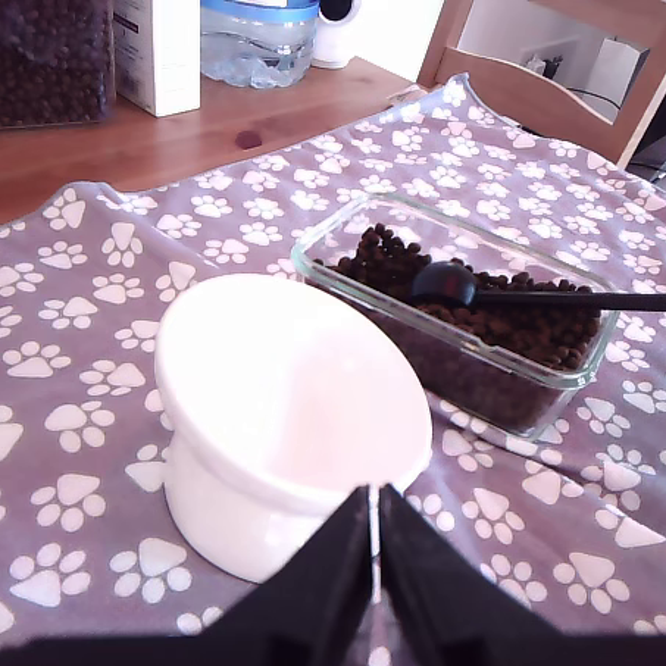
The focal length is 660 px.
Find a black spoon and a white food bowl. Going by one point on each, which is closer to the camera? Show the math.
Black spoon: pixel (444, 283), depth: about 40.1 cm
White food bowl: pixel (297, 407), depth: about 32.4 cm
Compare the depths: 32.4 < 40.1
Closer to the camera: white food bowl
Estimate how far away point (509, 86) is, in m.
0.822
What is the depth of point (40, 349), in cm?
38.2
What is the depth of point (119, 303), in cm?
42.5
